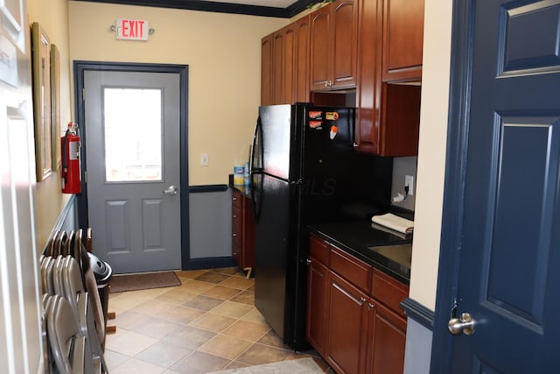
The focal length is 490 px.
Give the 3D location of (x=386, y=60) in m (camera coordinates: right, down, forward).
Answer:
(0.60, -0.71, 2.73)

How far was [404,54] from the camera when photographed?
8.41 feet

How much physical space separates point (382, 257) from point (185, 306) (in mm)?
2210

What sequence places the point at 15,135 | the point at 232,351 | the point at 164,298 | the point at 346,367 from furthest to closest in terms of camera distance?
1. the point at 164,298
2. the point at 232,351
3. the point at 346,367
4. the point at 15,135

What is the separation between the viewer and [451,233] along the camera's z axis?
1664 mm

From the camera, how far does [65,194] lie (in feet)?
11.6

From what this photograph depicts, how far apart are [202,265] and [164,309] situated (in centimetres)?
105

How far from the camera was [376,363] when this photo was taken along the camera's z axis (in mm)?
2475

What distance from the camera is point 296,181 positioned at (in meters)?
3.13

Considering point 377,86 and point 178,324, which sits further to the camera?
point 178,324

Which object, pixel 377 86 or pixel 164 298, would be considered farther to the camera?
pixel 164 298

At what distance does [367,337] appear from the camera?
256 cm

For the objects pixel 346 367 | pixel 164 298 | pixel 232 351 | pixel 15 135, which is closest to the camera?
pixel 15 135

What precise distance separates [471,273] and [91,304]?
1.69m

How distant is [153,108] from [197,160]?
2.17 ft

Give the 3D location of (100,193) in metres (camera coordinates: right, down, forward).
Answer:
(-1.72, 0.06, 4.66)

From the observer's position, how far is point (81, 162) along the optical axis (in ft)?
15.0

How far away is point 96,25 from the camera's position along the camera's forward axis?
175 inches

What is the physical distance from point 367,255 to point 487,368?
997mm

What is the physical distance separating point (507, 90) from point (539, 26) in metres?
0.19

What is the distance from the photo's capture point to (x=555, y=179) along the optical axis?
50.8 inches

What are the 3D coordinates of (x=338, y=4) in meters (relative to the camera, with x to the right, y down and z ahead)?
(0.39, -1.23, 3.29)

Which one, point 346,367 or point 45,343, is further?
point 346,367
